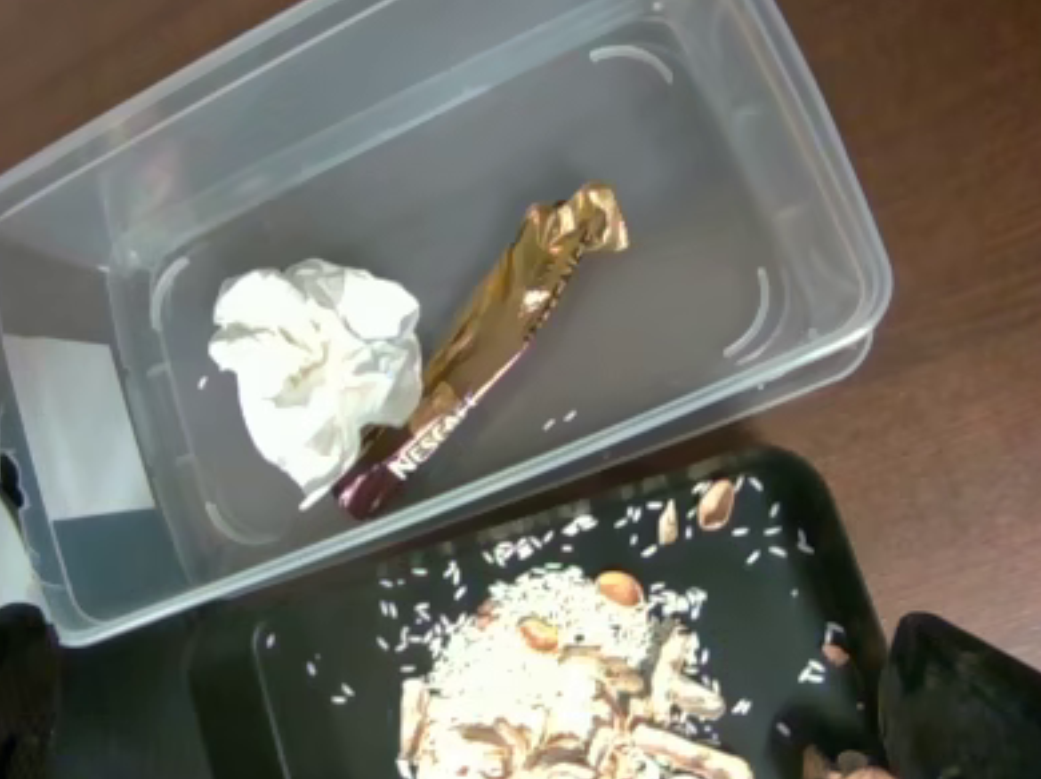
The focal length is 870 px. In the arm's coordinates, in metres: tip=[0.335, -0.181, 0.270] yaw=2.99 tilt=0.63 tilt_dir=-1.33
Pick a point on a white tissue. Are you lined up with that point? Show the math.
White tissue: pixel (316, 342)
Going straight down, the gripper lands at: (644, 516)
Error right in the image ≈ -0.127 m
Error up in the image ≈ 0.070 m
Image right, in the arm's axes = (cos(yaw), sin(yaw)) = (cos(2.99), sin(2.99)) = (-0.989, 0.151)
Image up, in the arm's axes = (-sin(yaw), cos(yaw)) = (-0.151, -0.989)
Move = error right · image right + error up · image up = -0.127 · (-0.989, 0.151) + 0.070 · (-0.151, -0.989) = (0.115, -0.088) m
Goal = tip + move = (0.335, -0.181) + (0.115, -0.088) = (0.450, -0.269) m
Distance to move = √(0.115² + (-0.088)²) = 0.145 m
Lined up (within 0.02 m)? 0.145 ≥ 0.02, so no
